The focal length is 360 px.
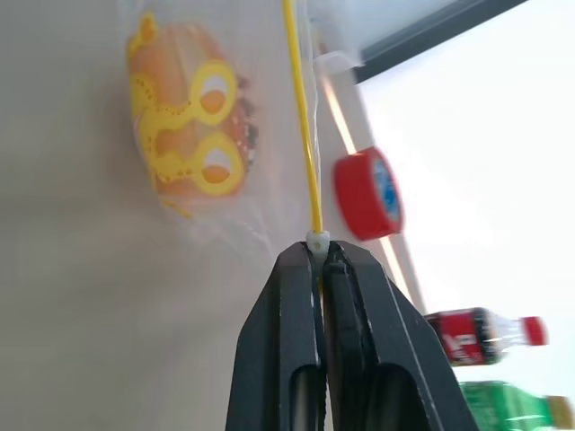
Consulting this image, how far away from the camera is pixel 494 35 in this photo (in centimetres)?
72.1

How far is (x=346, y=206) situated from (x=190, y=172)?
0.311m

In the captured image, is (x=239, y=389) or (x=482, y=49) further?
(x=482, y=49)

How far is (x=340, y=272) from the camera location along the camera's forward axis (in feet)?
0.247

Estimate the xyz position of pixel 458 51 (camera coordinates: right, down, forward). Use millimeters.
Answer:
(381, -358, 758)

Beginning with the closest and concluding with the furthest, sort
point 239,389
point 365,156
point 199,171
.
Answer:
point 239,389 → point 199,171 → point 365,156

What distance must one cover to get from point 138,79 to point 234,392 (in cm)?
14.0

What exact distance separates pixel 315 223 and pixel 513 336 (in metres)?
0.403

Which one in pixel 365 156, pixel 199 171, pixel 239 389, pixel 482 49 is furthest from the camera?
pixel 482 49

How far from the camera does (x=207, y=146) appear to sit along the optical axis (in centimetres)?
15.7

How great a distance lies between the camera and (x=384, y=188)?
1.499 feet

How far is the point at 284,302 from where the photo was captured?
66mm

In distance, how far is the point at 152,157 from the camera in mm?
159

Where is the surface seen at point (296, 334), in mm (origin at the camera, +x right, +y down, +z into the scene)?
(2, 20, 61)

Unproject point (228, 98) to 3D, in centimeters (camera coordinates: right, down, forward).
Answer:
(-2.4, -5.3, 15.7)

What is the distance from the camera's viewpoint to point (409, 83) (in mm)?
816

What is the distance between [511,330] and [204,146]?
0.406m

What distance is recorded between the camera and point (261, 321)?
0.065m

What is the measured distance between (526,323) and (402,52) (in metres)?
0.654

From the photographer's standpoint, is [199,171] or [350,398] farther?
[199,171]

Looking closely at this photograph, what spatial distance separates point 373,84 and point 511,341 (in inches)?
25.94

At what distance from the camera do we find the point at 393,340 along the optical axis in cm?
6.0
